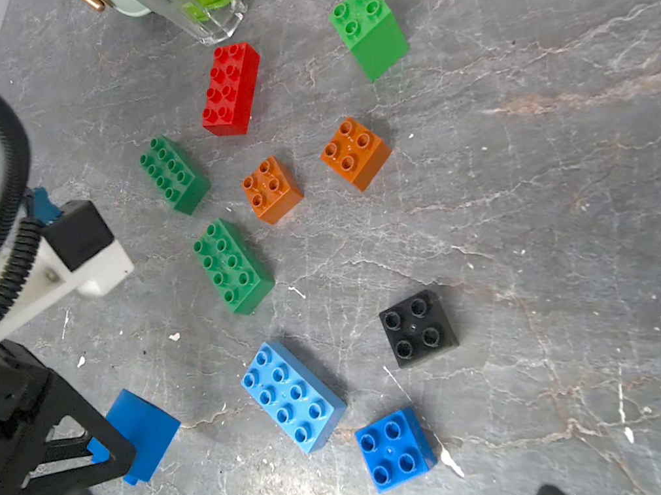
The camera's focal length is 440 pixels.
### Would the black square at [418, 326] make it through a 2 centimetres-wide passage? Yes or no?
no

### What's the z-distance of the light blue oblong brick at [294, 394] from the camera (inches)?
10.6 inches from the camera.

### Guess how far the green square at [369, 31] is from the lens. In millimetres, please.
Looks like 269 millimetres.

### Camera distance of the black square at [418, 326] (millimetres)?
Around 242 millimetres.

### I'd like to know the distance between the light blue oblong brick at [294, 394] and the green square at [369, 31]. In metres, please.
0.213 metres

